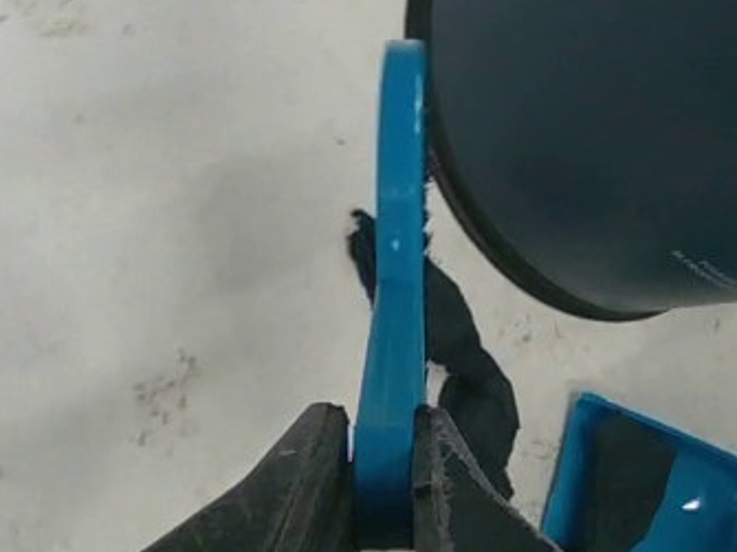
sensor-to-spot at pixel x=614, y=155 distance (centimeters)	34
camera-to-spot at pixel x=364, y=243 distance (centimeters)	39
depth to the spot at pixel x=223, y=251 (centimeters)	37
estimated 3D distance, the spot at pixel x=223, y=251 to the spot at pixel x=16, y=511 (centimeters)	12
camera range to the spot at pixel x=694, y=223 (centimeters)	33
point-to-point distance the spot at pixel x=614, y=155–the spot at pixel x=364, y=243 (centimeters)	11
distance to the spot at pixel x=342, y=5 minus distance to the spot at pixel x=16, y=511 (centimeters)	8
